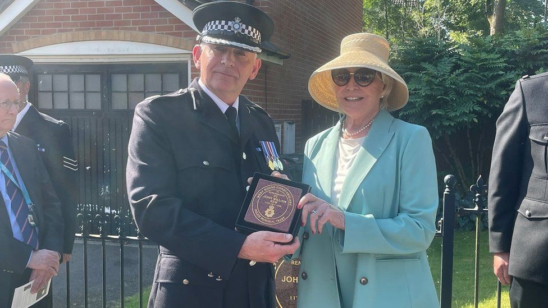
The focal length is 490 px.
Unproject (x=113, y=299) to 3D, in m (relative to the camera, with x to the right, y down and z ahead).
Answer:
(-1.65, 1.50, 5.06)

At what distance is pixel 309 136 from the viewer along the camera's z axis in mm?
9008

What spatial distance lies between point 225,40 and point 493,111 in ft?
22.7

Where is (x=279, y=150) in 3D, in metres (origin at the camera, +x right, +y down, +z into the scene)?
(0.03, -0.02, 2.66)

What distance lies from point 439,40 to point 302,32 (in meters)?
2.59

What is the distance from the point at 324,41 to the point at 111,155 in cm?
583

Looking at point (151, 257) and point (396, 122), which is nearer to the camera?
point (396, 122)

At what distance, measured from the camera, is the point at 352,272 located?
2.30 m

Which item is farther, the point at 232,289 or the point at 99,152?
the point at 99,152

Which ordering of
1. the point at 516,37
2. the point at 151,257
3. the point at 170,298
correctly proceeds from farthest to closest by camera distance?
1. the point at 516,37
2. the point at 151,257
3. the point at 170,298

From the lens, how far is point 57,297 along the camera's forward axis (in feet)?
17.1

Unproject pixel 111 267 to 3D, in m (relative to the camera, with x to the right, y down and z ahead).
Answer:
(-2.03, 1.42, 6.16)

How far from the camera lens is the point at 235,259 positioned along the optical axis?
2.00 m

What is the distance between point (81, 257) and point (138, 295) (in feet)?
6.18

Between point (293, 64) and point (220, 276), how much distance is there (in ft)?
25.1

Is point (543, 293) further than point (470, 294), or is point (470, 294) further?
point (470, 294)

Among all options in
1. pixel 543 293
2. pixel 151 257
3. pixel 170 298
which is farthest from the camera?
pixel 151 257

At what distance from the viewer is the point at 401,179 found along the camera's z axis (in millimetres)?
2236

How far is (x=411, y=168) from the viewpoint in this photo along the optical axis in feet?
7.25

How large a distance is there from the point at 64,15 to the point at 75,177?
4.71 meters

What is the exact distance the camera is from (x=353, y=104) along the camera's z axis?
2434 millimetres

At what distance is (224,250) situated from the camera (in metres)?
1.98

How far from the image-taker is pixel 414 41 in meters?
8.28
